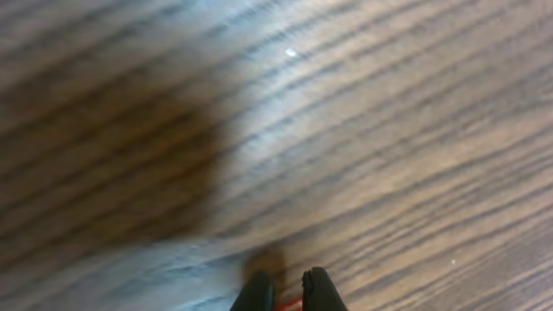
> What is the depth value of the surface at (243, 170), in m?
roughly 0.106 meters
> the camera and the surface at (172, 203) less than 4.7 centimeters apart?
no
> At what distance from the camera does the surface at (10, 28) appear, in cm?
roughly 8.3 centimeters
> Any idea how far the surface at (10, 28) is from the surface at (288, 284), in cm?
roughly 10.1 centimeters
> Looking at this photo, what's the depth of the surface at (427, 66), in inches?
roughly 4.5 inches
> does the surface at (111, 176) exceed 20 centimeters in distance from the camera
no
